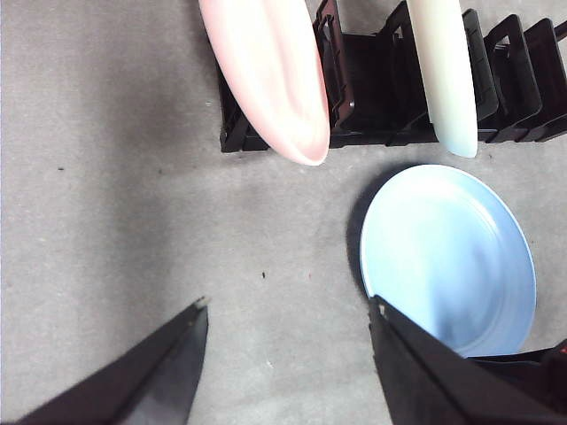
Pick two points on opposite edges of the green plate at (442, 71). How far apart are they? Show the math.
True size ≈ 3.5 cm
Edge pixels: (423, 82), (471, 72)
Size in the image = √((471 − 423)² + (82 − 72)²) = 49 px
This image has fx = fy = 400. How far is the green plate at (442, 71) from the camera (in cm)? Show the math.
Distance = focal length × true size / size in the image = 400 × 3.5 / 49 = 28.6 cm
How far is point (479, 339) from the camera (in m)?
0.401
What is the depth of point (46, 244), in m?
0.300
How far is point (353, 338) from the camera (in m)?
0.365
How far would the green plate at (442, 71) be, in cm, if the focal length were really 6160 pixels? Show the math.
Distance = focal length × true size / size in the image = 6160 × 3.5 / 49 = 440.0 cm
